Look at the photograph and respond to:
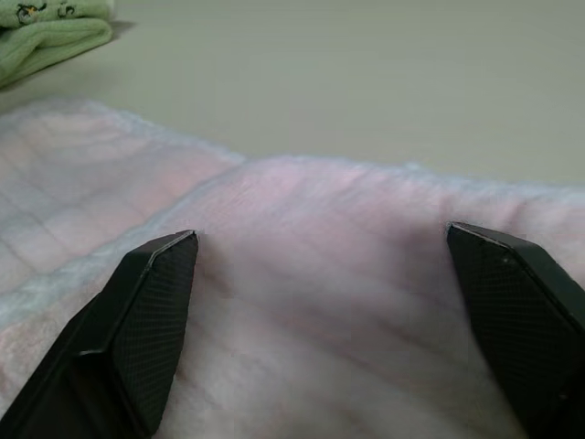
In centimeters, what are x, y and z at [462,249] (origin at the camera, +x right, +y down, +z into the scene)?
(4.4, 0.7, 9.0)

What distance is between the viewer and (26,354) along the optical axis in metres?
0.087

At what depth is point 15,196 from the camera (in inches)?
6.47

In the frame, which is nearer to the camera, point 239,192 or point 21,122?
point 239,192

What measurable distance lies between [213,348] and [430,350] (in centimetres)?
5.8

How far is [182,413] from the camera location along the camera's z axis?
8.8 centimetres

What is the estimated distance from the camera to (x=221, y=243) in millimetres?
121

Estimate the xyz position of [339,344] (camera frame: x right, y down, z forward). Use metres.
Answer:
(0.014, 0.034, 0.097)

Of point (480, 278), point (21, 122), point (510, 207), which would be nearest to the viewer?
point (480, 278)

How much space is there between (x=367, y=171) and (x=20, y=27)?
12.82 inches

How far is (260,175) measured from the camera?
0.455ft

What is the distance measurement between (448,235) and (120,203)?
0.414ft

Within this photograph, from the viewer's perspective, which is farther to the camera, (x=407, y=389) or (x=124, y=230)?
(x=124, y=230)

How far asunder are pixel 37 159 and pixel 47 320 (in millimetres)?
136

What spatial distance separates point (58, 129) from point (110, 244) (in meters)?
0.138

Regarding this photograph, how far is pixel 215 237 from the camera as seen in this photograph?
4.81 inches

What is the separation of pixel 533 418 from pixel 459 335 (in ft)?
0.086

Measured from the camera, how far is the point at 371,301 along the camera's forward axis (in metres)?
0.104

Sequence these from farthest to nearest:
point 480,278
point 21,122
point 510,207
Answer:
point 21,122 > point 510,207 > point 480,278

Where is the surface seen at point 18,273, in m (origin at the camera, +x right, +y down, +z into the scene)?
(-0.093, 0.019, 0.123)

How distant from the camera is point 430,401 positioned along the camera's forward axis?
8.4 cm

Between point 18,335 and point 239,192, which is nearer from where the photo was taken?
point 18,335

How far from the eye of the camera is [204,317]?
0.350ft
